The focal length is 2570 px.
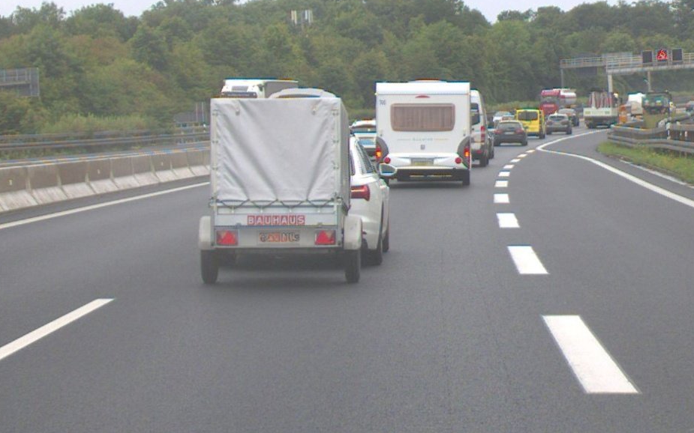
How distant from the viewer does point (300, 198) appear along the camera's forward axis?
23.9 m

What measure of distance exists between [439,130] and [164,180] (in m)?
6.95

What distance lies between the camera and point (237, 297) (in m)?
23.0

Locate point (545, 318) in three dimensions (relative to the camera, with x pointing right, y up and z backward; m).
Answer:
(1.56, -0.80, -20.28)

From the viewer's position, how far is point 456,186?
201 feet

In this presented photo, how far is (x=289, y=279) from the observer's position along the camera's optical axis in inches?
939

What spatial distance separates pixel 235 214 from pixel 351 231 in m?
1.08

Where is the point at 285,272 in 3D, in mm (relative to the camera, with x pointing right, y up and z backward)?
(-569, -514, -23802)

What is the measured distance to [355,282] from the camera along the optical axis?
24418 millimetres

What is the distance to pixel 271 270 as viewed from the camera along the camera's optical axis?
23860mm

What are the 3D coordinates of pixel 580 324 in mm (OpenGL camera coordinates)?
(1783, -826, -19655)

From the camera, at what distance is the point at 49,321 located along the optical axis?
2016 centimetres

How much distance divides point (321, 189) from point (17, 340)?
19.1 feet

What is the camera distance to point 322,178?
23842 millimetres

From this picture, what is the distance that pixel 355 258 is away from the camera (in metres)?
24.4
